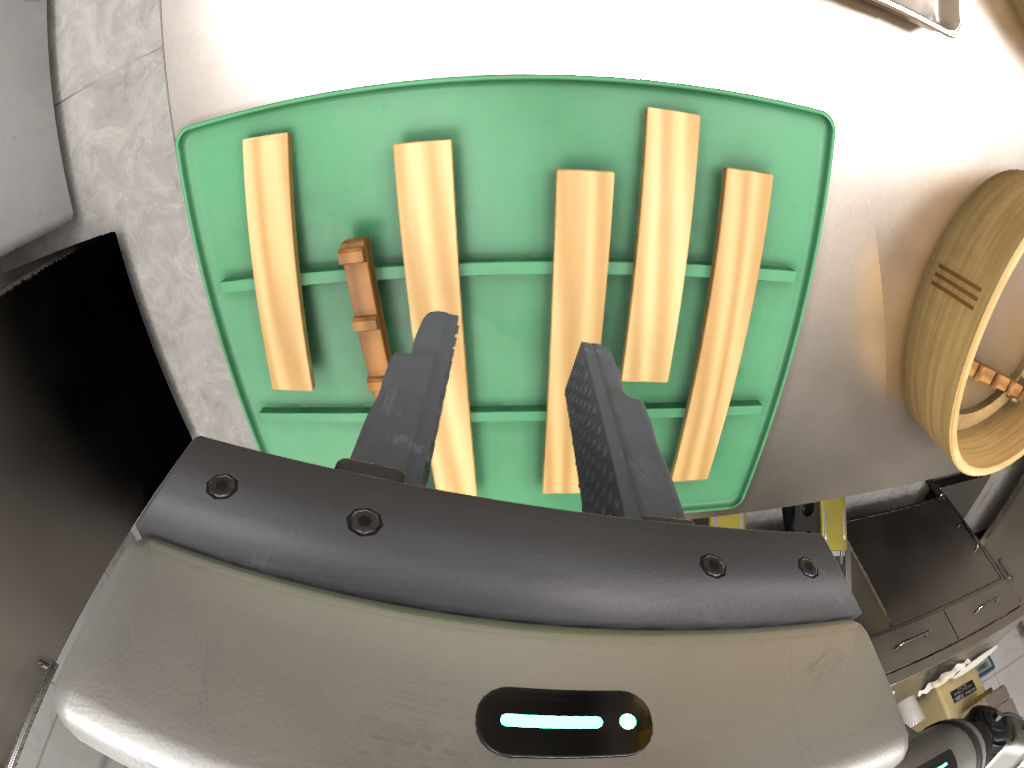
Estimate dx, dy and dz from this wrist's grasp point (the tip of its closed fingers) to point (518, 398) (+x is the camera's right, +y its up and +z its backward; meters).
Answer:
(0.004, -0.019, -0.159)

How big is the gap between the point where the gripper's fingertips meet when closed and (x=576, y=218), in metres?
0.12

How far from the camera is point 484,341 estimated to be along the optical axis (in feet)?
0.95

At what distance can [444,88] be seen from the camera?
21.0 cm

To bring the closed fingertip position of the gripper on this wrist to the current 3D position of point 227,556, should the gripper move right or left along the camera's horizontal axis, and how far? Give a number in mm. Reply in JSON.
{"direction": "left", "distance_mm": 34}

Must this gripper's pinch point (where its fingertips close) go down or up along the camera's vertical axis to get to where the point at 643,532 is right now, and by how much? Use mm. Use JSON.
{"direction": "down", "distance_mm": 32}

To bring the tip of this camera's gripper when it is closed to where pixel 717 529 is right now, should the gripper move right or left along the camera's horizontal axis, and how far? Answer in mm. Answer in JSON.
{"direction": "right", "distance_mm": 33}

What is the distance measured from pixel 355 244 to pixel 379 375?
0.08 metres

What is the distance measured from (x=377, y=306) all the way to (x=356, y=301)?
0.041 feet

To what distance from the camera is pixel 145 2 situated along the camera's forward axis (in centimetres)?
65.6

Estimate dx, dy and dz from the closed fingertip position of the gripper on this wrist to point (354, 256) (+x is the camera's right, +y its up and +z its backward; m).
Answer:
(-0.083, 0.057, -0.081)

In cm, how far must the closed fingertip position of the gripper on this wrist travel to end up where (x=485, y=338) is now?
13.8

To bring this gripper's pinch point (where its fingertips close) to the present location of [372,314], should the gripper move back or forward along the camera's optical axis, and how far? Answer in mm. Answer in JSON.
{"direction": "forward", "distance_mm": 105}

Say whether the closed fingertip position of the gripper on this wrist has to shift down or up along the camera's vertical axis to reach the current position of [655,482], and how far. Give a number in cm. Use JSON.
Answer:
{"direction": "down", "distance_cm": 3.0}

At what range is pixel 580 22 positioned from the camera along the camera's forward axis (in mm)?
193

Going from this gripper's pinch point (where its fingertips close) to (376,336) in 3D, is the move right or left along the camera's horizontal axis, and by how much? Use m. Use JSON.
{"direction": "left", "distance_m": 0.078}

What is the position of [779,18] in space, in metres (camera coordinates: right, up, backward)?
(0.150, 0.204, -0.181)

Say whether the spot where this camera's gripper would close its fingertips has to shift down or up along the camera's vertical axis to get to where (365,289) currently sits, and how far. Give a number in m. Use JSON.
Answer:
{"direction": "up", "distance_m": 0.042}

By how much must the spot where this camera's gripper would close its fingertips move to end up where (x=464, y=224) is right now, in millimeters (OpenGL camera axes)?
(-27, 78, -98)
